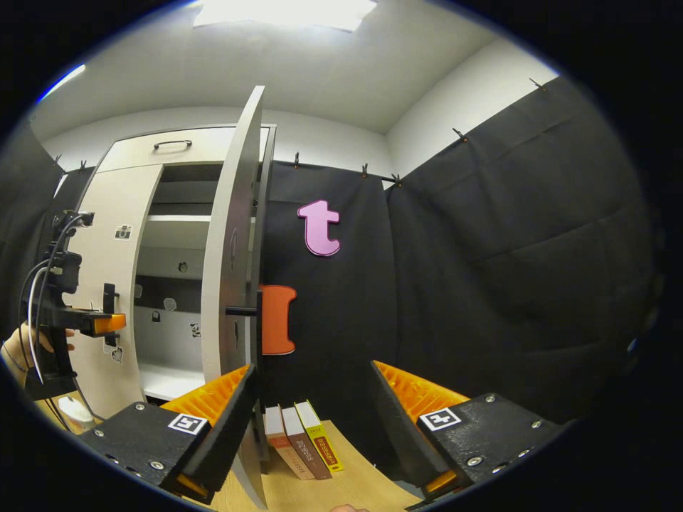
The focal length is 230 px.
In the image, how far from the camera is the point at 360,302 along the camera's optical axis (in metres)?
1.08

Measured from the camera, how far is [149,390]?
0.989 feet

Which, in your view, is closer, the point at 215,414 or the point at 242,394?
the point at 215,414

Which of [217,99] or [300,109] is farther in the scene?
[300,109]

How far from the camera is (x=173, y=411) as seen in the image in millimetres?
57

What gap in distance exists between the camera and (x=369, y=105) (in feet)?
6.09

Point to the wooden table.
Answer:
(351, 483)

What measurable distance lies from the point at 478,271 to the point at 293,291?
0.79 m

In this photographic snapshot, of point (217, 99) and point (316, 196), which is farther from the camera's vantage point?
point (217, 99)

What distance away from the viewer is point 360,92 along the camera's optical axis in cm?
166.3

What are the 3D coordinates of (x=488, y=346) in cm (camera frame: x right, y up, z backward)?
(55.6, -36.4, -65.1)

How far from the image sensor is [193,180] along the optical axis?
539 mm

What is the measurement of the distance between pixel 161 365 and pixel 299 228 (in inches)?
35.59

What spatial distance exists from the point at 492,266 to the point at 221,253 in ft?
2.80

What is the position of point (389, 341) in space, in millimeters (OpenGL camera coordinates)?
(256, -488, -1071)

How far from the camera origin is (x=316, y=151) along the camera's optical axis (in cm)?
181.0

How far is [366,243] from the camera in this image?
3.869 ft

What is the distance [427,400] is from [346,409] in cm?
112.7
